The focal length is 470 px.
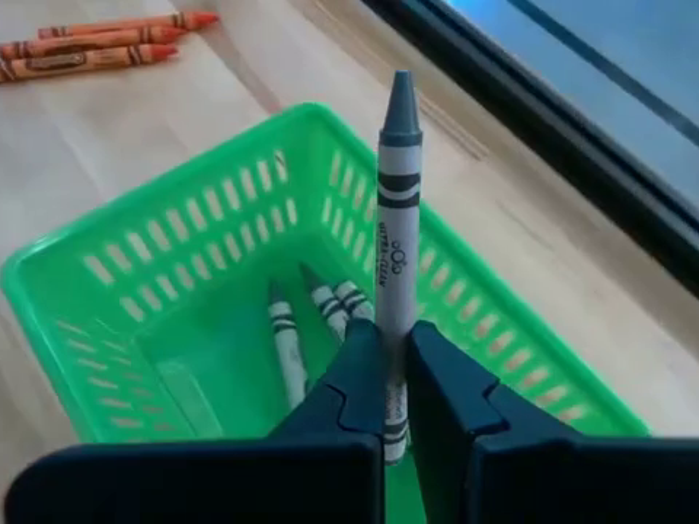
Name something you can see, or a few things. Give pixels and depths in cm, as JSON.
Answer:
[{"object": "grey crayon", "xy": [396, 204], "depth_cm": 8.8}, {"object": "green basket", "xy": [175, 297], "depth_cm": 17.9}]

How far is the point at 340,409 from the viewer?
0.065m

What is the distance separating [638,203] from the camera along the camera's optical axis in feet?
0.692

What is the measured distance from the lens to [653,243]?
212 mm

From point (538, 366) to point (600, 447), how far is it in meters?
0.112

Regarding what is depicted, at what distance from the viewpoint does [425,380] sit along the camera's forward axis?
0.079 metres

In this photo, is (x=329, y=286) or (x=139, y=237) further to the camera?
(x=329, y=286)

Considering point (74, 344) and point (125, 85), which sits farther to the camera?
point (125, 85)

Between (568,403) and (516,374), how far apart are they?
1.8 cm

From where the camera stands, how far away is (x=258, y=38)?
0.869 feet

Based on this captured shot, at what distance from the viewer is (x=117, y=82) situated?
0.799ft

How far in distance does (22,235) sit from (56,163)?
3.8 centimetres

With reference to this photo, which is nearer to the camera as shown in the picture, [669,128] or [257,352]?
[257,352]

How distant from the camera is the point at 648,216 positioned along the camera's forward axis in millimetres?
209

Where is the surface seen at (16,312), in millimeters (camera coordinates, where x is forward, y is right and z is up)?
(127, -89, -13)

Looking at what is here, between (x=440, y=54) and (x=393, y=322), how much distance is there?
0.693ft

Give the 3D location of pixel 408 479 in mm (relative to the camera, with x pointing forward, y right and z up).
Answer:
(162, 20, -75)

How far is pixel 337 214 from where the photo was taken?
0.187 m
